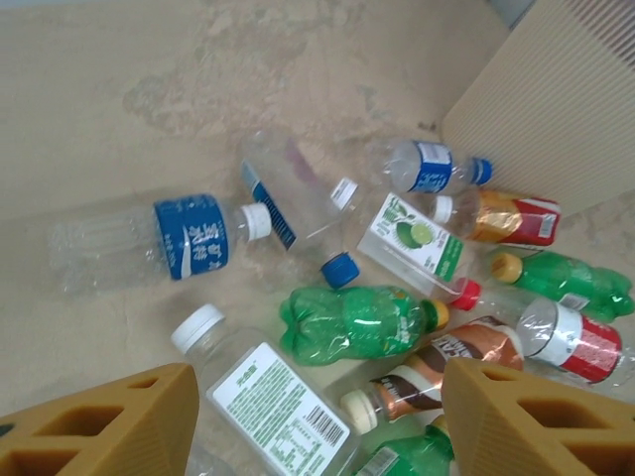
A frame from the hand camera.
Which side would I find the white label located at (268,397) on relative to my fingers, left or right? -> Left, no doubt.
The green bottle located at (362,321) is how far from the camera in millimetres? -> It's 302 mm away.
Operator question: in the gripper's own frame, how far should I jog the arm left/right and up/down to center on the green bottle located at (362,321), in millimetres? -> It's 36 mm to the right and 121 mm down.
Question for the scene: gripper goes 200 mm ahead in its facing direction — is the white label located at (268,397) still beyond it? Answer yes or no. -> No.
